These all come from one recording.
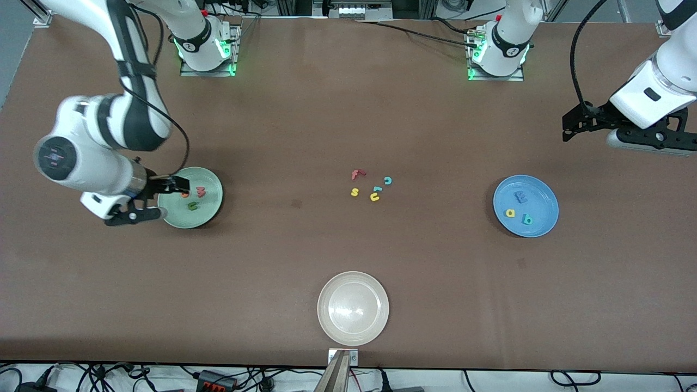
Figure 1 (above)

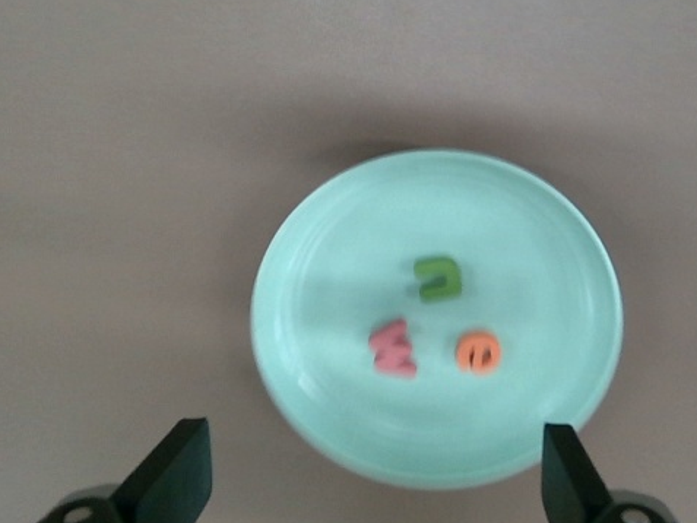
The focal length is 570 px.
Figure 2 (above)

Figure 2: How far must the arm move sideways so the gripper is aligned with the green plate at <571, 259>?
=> 3.7 inches right.
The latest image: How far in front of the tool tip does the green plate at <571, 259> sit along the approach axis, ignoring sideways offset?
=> 5.8 inches.
